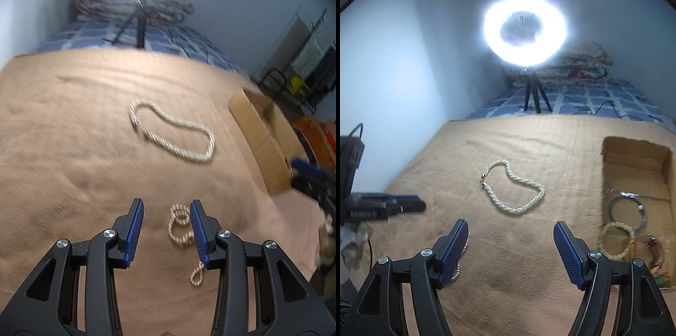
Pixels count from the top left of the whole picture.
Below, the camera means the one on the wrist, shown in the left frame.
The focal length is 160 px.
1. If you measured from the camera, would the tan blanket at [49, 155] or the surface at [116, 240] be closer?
the surface at [116, 240]
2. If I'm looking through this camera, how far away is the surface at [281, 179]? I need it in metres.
0.241 metres
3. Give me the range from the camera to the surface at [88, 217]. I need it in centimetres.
16.1 centimetres
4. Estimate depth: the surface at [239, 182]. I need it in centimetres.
25.9 centimetres
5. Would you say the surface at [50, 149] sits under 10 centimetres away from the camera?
no
